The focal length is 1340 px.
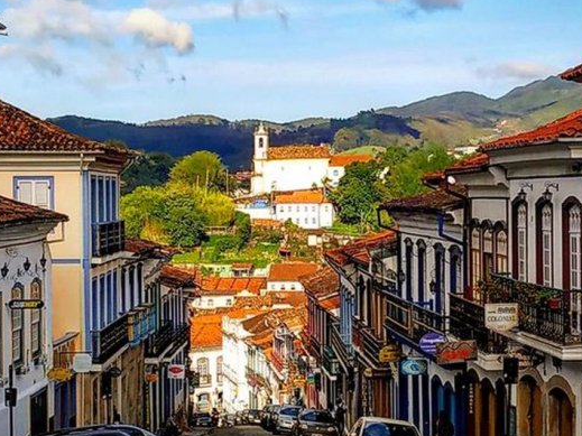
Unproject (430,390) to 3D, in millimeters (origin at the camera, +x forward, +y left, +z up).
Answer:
(35362, -3662, -4548)

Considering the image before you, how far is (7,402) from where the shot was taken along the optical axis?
2807 cm

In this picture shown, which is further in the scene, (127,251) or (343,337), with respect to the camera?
(343,337)

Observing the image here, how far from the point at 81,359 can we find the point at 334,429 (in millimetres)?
12961

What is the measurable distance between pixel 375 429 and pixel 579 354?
6379mm

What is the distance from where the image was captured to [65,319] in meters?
36.8

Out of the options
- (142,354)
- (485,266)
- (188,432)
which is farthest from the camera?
(188,432)

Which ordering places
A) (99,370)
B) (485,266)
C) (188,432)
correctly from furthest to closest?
(188,432), (99,370), (485,266)

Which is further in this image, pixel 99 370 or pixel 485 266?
pixel 99 370

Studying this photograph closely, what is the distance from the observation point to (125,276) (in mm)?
44651

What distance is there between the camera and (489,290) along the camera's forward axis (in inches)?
972

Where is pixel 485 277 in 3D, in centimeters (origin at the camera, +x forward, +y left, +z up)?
(2795, -404, -124)

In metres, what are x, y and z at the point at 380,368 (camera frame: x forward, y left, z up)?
(39.92, -2.67, -4.47)

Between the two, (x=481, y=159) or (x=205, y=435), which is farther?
(x=205, y=435)

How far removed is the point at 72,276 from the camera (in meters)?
37.0

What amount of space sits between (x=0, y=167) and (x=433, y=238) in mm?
11589

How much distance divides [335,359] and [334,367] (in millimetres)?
819

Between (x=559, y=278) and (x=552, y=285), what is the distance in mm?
356

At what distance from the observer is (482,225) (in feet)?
93.2

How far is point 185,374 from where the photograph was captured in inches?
2449

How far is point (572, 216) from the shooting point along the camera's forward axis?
73.0ft

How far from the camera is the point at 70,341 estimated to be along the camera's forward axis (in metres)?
35.9

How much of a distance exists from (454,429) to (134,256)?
14828mm
